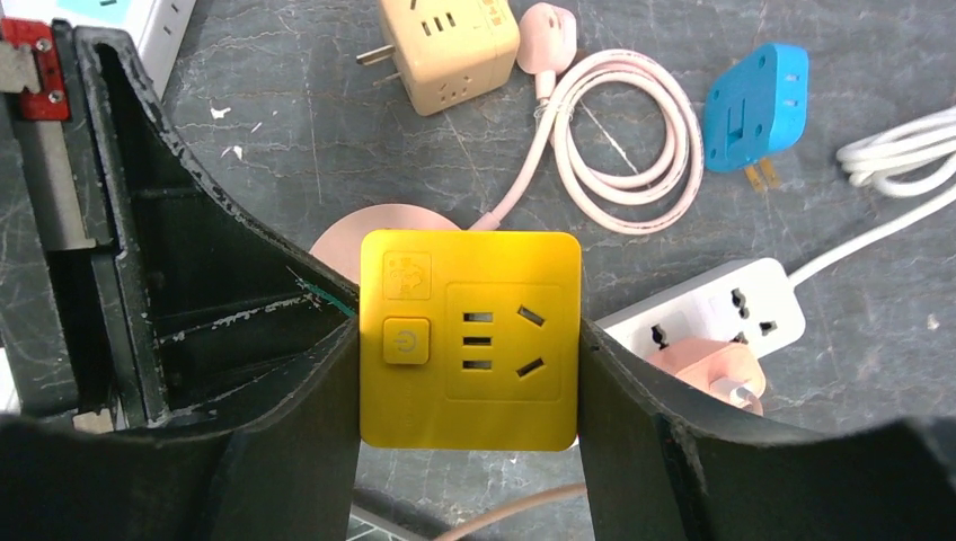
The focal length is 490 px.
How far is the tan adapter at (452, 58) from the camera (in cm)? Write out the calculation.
True span ≈ 8.0 cm
Opposite edges: (357, 58), (514, 58)
Span in the image = 514 - 357 = 157 px
Distance from the camera = focal length · true span / span in the image = 490 · 8.0 / 157 = 25.0 cm
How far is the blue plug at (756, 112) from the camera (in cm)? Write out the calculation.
True span ≈ 5.9 cm
Opposite edges: (756, 51), (756, 162)
Span in the image = 162 - 51 = 111 px
Distance from the camera = focal length · true span / span in the image = 490 · 5.9 / 111 = 26.0 cm
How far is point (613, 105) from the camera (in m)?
0.295
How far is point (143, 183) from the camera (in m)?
0.121
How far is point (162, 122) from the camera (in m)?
0.118
